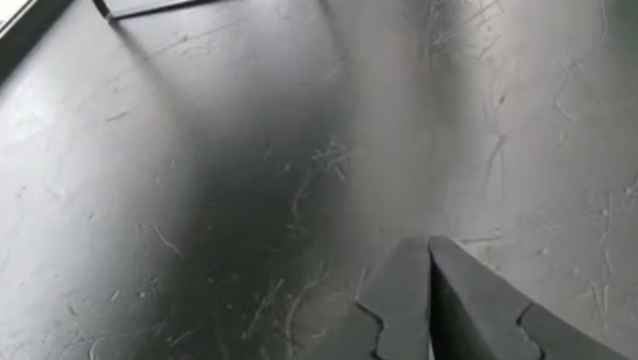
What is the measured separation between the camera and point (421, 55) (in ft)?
1.03

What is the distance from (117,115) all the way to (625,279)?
1.106ft

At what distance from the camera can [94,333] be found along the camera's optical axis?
0.851 ft

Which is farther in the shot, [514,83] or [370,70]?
[370,70]

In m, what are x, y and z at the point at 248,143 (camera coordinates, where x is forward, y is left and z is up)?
(0.314, 0.040, 0.021)

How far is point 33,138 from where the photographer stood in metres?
0.41

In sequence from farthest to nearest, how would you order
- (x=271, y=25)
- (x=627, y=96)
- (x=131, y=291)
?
1. (x=271, y=25)
2. (x=131, y=291)
3. (x=627, y=96)

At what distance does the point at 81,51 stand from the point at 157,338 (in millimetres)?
331

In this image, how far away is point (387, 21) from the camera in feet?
1.15

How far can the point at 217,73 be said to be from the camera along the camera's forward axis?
0.38 meters

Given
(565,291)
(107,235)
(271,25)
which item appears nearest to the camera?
(565,291)

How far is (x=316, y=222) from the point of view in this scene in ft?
0.84

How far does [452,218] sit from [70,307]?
194 mm

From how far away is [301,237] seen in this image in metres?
0.25

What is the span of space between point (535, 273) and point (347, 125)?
137 millimetres

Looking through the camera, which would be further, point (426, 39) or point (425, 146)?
point (426, 39)

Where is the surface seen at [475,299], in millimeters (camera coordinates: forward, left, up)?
(75, -23, -17)

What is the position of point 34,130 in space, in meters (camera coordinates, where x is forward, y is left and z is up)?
(0.413, 0.209, 0.037)

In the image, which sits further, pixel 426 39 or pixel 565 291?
pixel 426 39

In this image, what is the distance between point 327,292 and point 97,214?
0.16 m

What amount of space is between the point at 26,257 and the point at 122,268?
0.07 metres

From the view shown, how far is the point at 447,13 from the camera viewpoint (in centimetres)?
33.2

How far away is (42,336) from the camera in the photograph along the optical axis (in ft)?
0.89
